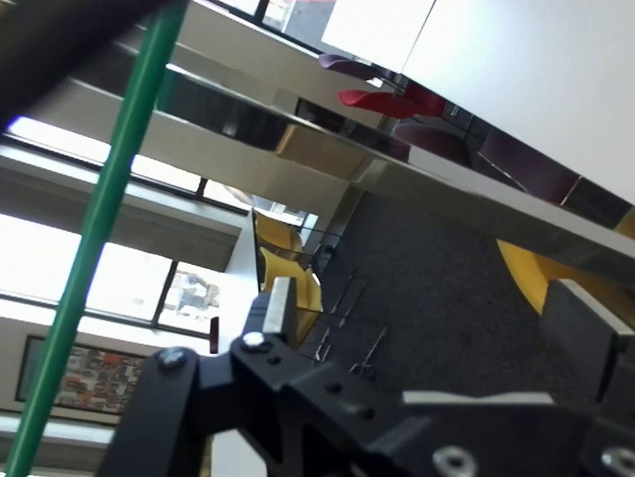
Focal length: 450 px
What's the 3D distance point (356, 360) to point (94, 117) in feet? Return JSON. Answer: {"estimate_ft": 8.0}
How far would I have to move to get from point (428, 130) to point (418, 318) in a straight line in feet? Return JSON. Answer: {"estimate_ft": 3.9}
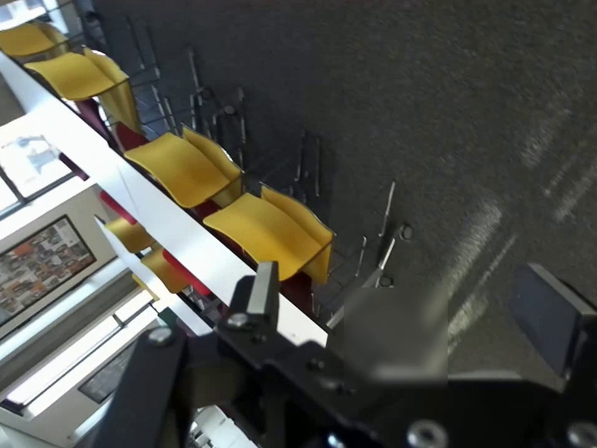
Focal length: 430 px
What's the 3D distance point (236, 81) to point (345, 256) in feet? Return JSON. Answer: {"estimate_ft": 4.1}
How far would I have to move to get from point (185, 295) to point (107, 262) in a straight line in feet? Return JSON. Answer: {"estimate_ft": 6.6}
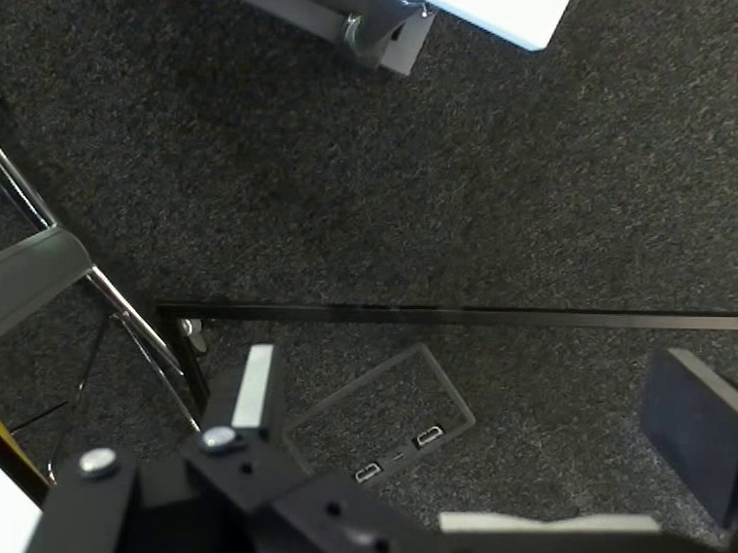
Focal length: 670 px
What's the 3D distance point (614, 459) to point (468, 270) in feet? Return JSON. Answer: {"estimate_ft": 1.7}
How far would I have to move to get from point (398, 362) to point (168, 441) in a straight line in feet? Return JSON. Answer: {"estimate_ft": 1.6}
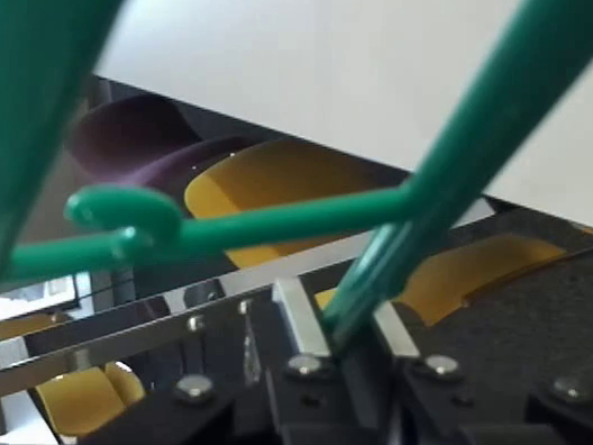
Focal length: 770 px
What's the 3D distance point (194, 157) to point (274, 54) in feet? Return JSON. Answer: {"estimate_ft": 1.6}
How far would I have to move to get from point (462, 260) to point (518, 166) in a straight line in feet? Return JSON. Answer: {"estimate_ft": 0.9}
